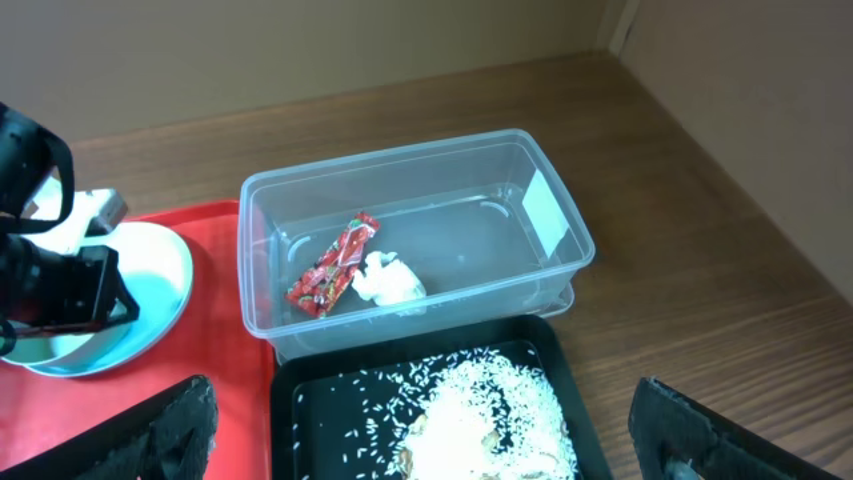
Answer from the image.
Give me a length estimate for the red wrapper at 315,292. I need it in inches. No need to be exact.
5in
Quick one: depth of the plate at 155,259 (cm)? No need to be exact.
50cm
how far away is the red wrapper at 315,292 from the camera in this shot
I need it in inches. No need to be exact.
18in
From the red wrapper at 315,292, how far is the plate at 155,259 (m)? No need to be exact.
0.20m
